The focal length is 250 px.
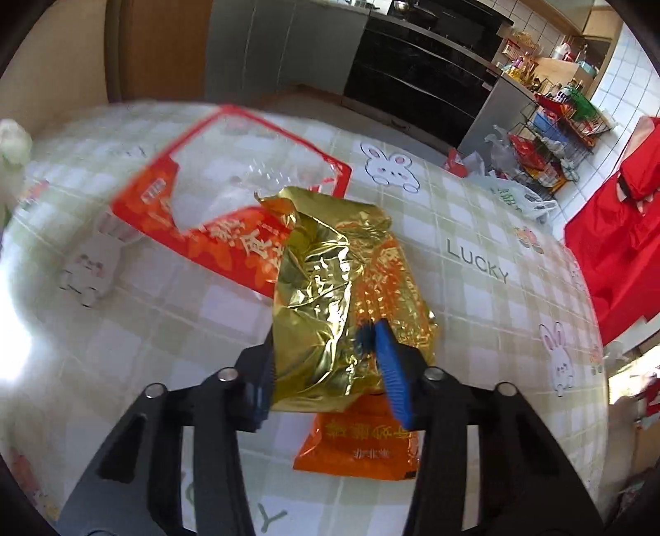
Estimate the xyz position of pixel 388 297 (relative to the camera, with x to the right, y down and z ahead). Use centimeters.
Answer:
(2.9, 1.7, 12.6)

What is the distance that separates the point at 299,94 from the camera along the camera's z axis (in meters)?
1.53

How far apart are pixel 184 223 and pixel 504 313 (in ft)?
1.00

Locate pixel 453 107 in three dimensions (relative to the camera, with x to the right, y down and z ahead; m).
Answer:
(0.834, -1.059, 1.330)

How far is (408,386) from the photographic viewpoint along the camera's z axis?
0.07 metres

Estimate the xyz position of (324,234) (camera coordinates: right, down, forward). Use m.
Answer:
(-0.003, -0.014, 0.120)

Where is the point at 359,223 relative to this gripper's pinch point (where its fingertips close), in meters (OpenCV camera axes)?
(0.014, -0.058, 0.005)

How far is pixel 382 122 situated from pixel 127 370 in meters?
1.93

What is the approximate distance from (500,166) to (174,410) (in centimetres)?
151.4

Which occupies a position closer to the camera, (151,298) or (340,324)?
(340,324)

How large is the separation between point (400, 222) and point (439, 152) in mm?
1728

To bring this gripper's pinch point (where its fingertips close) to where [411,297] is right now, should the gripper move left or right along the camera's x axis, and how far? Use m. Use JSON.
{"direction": "right", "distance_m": 0.045}

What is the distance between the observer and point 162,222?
11.7 centimetres

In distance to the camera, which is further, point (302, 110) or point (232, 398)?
point (302, 110)

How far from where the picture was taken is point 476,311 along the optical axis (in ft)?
0.66

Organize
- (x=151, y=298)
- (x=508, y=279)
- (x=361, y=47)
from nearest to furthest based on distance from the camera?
(x=151, y=298) < (x=508, y=279) < (x=361, y=47)

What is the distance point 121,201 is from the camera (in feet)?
0.35

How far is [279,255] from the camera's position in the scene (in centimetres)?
12.6

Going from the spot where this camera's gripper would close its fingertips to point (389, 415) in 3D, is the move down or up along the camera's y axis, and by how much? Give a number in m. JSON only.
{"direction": "down", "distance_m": 0.052}

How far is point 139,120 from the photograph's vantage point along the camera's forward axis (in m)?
0.25

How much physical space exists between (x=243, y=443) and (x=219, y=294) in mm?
93

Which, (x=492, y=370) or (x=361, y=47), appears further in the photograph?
(x=361, y=47)

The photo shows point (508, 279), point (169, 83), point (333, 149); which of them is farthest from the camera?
point (169, 83)

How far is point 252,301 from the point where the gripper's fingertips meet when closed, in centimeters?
5.9

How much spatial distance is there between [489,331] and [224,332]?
0.21 m

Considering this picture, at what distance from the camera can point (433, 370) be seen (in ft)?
0.25

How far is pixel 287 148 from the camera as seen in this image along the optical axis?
26.5cm
